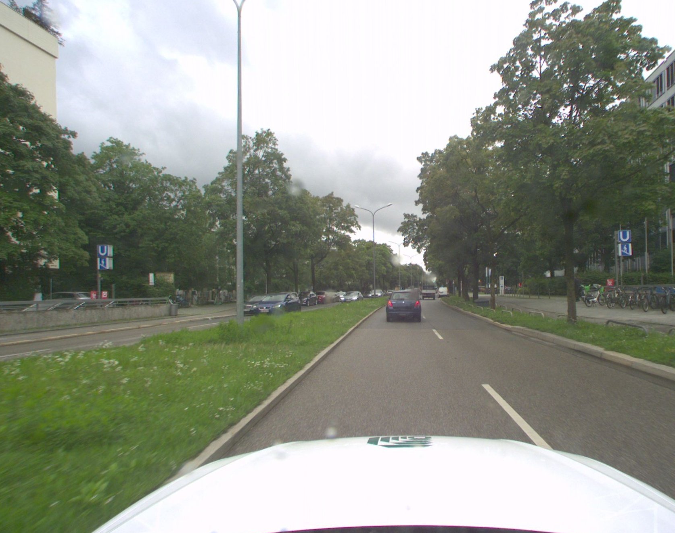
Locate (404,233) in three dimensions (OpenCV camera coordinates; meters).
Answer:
(6.82, -3.23, 38.38)

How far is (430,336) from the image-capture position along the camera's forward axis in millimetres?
12989

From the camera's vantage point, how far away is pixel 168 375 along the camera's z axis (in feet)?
21.1

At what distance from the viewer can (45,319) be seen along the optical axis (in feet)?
61.4

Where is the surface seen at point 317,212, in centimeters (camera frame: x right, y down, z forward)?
(-181, -583, 4421)

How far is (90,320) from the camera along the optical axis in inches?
823

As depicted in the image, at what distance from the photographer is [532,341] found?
11.2 metres

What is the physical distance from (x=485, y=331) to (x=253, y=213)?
3001 cm

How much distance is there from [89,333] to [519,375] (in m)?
17.9

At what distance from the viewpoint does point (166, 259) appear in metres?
41.3

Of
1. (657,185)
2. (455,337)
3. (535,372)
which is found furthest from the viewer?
(455,337)

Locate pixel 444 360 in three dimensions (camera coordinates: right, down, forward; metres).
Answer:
(2.35, 2.01, 8.15)

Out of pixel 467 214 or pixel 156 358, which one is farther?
pixel 467 214

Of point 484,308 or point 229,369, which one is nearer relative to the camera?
point 229,369

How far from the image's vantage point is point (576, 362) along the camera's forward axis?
7305mm

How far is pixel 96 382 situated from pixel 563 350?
389 inches

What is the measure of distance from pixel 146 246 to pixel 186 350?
35133 mm

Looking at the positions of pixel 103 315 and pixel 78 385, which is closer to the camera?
pixel 78 385

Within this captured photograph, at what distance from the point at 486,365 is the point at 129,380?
20.0 feet

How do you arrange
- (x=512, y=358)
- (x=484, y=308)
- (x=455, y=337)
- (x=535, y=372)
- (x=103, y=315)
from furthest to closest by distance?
(x=484, y=308), (x=103, y=315), (x=455, y=337), (x=512, y=358), (x=535, y=372)

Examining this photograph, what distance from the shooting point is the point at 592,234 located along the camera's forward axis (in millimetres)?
32266

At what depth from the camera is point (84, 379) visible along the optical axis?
6408 mm

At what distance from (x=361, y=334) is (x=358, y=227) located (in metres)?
44.5
